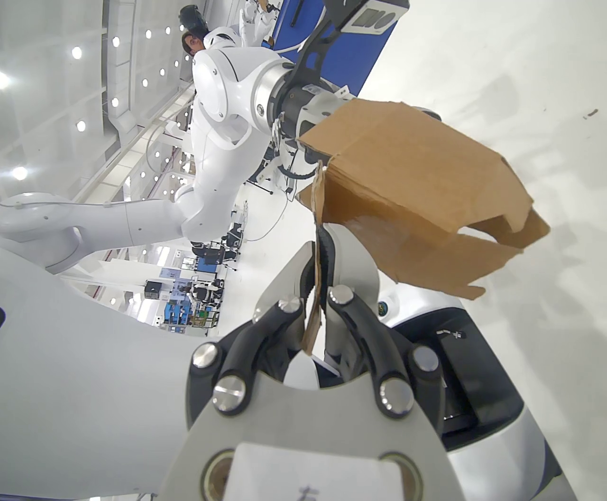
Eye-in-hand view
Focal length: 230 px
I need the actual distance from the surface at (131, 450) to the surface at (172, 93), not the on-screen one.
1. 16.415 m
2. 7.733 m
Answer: 2
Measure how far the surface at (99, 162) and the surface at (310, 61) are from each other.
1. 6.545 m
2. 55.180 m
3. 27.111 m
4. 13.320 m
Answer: 1
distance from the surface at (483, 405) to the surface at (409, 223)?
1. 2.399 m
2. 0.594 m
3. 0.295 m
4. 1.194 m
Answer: 2
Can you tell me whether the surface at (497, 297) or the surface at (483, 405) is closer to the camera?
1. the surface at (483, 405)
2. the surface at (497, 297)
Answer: 2
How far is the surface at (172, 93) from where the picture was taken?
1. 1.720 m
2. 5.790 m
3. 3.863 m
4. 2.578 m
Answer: 2
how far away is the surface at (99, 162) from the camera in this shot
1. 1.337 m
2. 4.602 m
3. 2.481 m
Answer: 2
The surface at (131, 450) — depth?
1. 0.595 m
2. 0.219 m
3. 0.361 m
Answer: 2
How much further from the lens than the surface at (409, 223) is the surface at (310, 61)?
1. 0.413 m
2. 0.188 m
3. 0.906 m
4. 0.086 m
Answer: 4
